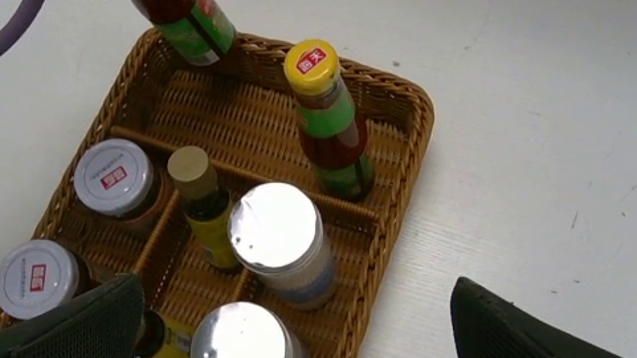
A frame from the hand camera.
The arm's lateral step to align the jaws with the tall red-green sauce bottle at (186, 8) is 9.7 centimeters left.
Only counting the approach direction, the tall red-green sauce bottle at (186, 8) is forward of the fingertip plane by 30.2 centimeters.
